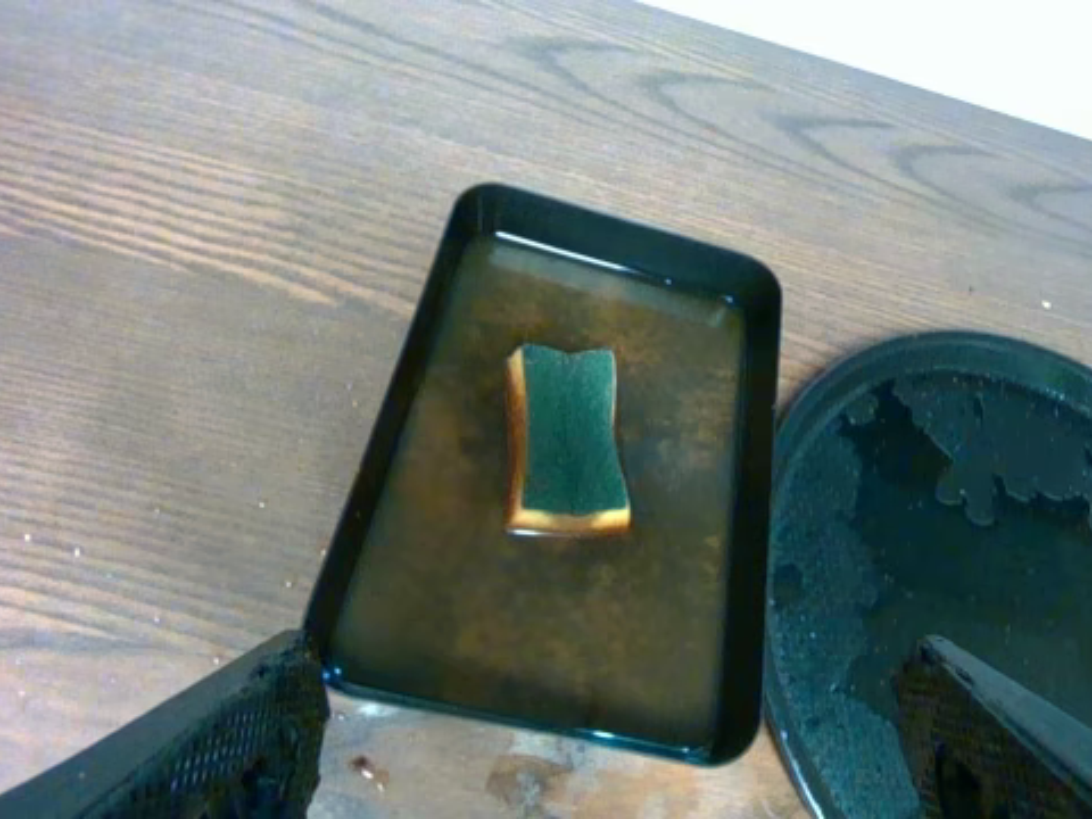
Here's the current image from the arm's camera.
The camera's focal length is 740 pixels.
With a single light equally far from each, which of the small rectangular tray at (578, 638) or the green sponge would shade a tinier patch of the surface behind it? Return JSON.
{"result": "the green sponge"}

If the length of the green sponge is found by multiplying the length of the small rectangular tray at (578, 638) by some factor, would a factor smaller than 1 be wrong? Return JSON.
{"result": "no"}

